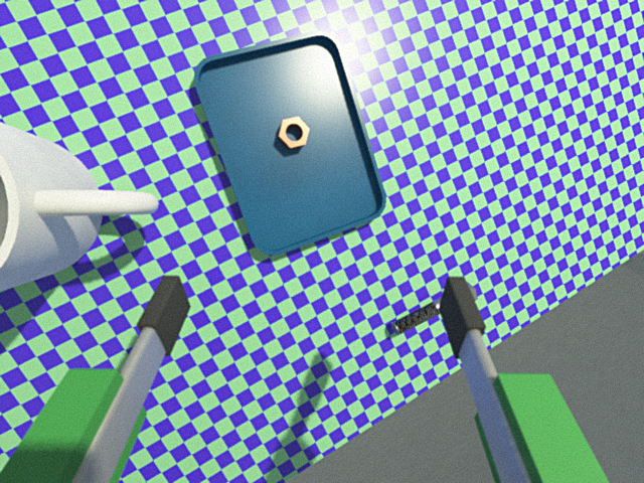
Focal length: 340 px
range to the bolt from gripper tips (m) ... 0.120
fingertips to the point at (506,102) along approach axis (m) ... 0.162
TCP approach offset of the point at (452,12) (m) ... 0.182
